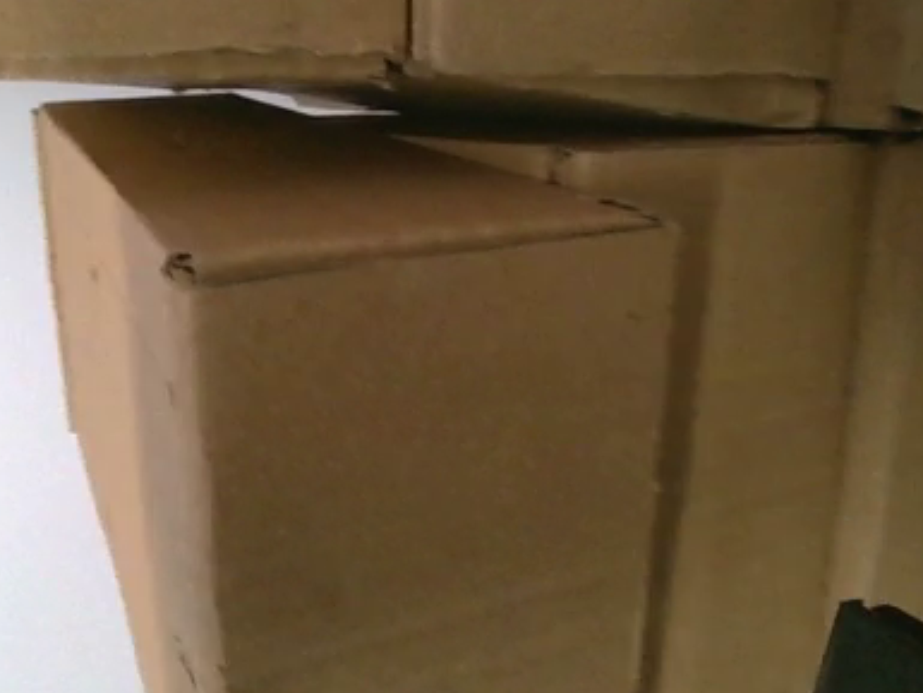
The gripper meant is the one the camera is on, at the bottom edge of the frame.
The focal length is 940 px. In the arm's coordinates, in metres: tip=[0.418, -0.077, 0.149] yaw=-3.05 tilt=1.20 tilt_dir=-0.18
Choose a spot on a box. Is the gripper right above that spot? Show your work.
Box: pixel (365, 363)
Spot straight below the gripper: (394, 666)
Error right in the image: about 0.001 m
Error up in the image: about 0.032 m
Image right, in the arm's axes = (cos(yaw), sin(yaw)) = (cos(-3.05), sin(-3.05)) = (-0.996, -0.091)
Image up, in the arm's axes = (-sin(yaw), cos(yaw)) = (0.091, -0.996)
Move = error right * image right + error up * image up = 0.001 * (-0.996, -0.091) + 0.032 * (0.091, -0.996) = (0.002, -0.032) m
Target = tip + move = (0.418, -0.077) + (0.002, -0.032) = (0.420, -0.109) m
Length of the move = sqrt(0.002^2 + (-0.032)^2) = 0.032 m
Lined up (within 0.02 m)? 0.032 >= 0.02, so no
